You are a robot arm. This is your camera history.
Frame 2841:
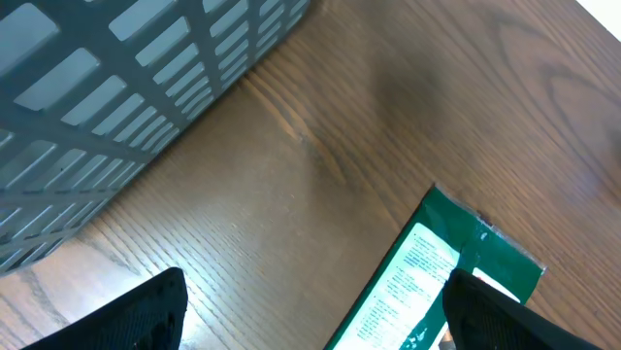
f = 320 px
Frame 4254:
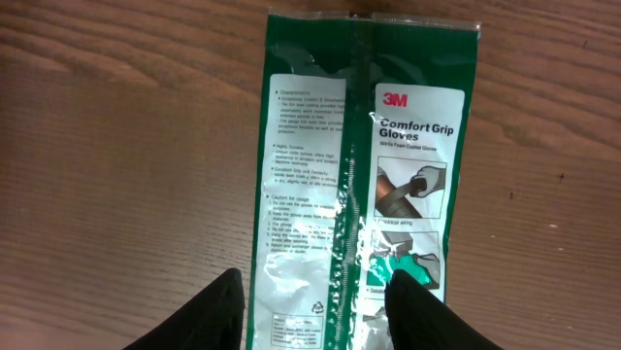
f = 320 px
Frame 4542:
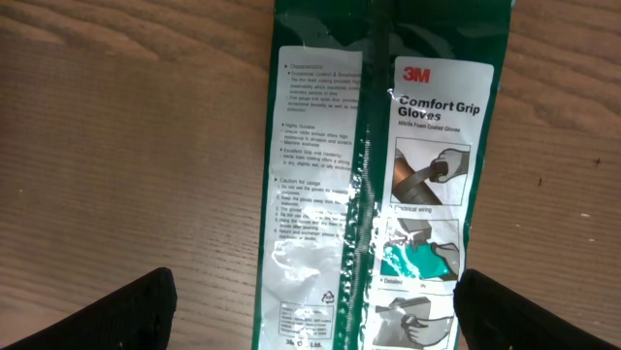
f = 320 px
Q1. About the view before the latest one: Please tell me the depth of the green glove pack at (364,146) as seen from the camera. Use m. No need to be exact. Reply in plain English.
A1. The camera sees the green glove pack at (364,146) at a depth of 0.20 metres.

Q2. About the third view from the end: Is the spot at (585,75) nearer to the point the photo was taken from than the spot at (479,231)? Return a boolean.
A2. false

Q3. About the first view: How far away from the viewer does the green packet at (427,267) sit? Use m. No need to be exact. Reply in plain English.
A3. The distance from the camera to the green packet at (427,267) is 0.29 metres.

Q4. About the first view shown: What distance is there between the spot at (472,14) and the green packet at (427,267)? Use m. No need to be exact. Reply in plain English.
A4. In the real scene, the spot at (472,14) and the green packet at (427,267) are separated by 0.28 metres, point to point.

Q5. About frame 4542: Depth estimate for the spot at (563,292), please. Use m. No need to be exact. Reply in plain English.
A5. From the lens, the spot at (563,292) is about 0.21 metres away.

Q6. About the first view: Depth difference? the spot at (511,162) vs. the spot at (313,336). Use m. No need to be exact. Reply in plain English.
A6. Relative to the spot at (313,336), the spot at (511,162) is further back by 0.05 metres.

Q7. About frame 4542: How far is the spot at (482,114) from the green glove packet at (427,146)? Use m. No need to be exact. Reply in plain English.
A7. The Euclidean distance from the spot at (482,114) to the green glove packet at (427,146) measures 0.04 metres.

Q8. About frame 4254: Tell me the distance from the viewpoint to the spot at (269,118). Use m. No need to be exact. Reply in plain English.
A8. Seen from the camera, the spot at (269,118) lies at a depth of 0.21 metres.

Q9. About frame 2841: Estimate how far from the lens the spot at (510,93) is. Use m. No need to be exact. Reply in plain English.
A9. The camera is separated from the spot at (510,93) by 0.34 metres.

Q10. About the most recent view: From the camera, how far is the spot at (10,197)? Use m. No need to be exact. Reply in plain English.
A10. The scene depth at the spot at (10,197) is 0.21 metres.

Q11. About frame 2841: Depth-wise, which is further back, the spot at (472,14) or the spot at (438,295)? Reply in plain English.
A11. In terms of distance to the camera, between the spot at (472,14) and the spot at (438,295) the larger belongs to the spot at (472,14).

